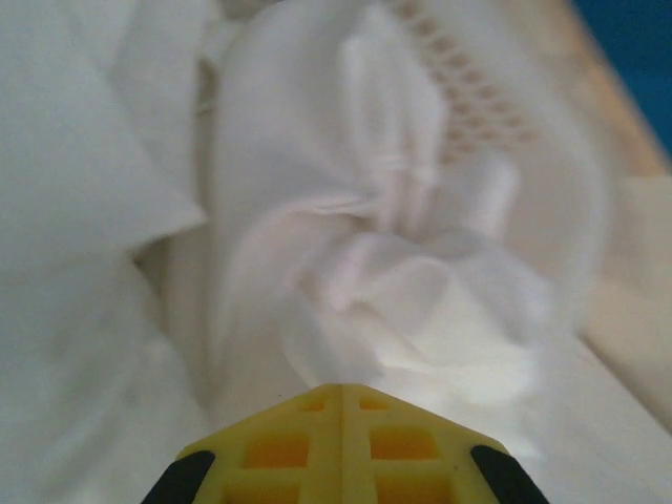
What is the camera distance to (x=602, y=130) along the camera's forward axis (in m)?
0.197

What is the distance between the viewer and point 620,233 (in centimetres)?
24.4

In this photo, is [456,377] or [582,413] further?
[582,413]

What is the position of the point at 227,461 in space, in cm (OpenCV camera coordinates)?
(-1.6, 3.1, 6.1)

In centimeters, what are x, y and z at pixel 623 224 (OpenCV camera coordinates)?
(16.6, -1.6, 23.7)

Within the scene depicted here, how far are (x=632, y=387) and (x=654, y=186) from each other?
276 millimetres

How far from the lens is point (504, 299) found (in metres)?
0.148

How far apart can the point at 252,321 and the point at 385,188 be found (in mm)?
69

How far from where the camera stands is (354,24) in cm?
15.8

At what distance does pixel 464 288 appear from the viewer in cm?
14.0

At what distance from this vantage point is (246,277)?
0.127 metres

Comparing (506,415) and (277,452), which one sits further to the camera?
(506,415)

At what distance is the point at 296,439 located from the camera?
0.237ft

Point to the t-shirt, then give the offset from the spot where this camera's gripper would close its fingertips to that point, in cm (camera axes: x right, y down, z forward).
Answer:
[404, 277], offset (2.1, -2.6, 4.5)

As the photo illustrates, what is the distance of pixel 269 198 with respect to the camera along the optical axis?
13.2cm

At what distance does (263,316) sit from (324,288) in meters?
0.021

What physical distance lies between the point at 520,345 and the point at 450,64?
12.1cm
